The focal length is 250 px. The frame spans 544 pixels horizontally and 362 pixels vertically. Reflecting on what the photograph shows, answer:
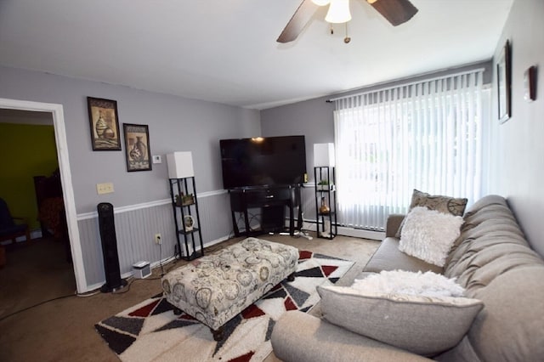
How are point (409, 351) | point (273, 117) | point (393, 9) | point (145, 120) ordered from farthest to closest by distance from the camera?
point (273, 117), point (145, 120), point (393, 9), point (409, 351)

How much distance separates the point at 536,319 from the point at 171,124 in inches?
151

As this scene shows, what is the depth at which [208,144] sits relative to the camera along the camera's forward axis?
4.15 meters

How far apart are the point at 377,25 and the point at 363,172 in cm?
228

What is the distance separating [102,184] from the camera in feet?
9.55

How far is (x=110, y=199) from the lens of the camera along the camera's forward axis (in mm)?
3000

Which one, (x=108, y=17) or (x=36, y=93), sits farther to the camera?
(x=36, y=93)

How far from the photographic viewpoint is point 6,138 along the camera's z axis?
4.82 meters

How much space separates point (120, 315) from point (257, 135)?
370cm

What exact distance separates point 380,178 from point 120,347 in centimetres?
359

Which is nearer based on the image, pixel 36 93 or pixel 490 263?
pixel 490 263

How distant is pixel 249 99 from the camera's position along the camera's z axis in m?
4.18

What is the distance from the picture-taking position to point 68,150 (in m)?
2.66

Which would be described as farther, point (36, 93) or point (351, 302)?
point (36, 93)

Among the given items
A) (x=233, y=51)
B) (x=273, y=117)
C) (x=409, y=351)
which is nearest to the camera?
(x=409, y=351)

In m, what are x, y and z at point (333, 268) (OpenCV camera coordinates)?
(0.73, 1.03, 2.95)

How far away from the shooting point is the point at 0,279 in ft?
10.5

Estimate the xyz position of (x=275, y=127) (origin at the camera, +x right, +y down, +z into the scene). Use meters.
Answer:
(0.08, -1.05, 4.93)

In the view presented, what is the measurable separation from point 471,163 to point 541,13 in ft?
7.52

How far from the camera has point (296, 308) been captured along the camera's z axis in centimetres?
219

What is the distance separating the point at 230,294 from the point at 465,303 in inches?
59.2

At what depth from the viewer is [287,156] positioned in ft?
14.0

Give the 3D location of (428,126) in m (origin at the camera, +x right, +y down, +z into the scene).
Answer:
(2.09, -0.73, 3.33)
